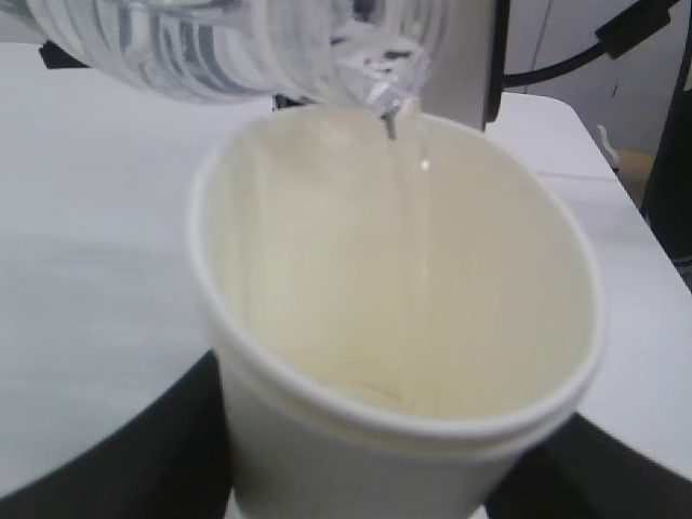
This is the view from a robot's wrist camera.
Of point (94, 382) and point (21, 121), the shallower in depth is point (94, 382).
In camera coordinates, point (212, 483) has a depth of 10 cm.
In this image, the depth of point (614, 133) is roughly 165 cm.
